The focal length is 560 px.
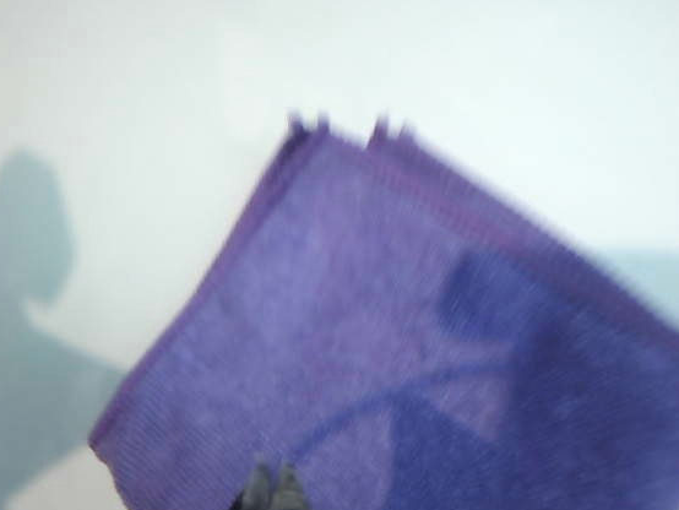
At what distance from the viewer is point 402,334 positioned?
177 mm

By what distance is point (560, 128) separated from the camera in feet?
0.592

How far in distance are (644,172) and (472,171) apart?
50mm

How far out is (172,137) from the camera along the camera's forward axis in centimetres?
23.2

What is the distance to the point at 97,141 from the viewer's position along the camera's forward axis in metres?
0.245

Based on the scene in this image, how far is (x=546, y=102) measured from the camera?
18.3cm

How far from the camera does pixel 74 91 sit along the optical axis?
0.253 metres

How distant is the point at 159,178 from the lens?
9.09 inches

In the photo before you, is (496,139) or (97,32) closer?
(496,139)

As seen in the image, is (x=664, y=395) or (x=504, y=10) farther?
(x=504, y=10)

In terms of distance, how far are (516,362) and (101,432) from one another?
15.2 centimetres

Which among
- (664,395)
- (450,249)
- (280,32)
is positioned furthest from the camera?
(280,32)

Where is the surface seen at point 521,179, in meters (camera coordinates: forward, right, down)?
(0.182, 0.059, -0.024)

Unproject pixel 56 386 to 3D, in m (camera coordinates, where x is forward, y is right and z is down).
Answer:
(0.231, -0.117, 0.055)

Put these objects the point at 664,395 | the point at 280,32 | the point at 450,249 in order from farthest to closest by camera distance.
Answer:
the point at 280,32
the point at 450,249
the point at 664,395

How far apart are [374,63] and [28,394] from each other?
0.196 metres

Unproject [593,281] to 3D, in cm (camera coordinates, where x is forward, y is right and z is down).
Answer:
(16.1, 7.2, 0.7)

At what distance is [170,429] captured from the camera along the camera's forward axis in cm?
19.3

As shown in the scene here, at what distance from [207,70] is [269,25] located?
3.1cm

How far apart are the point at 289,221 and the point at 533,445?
102 millimetres

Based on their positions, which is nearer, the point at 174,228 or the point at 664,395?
the point at 664,395

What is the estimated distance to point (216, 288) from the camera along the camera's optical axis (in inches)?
7.67
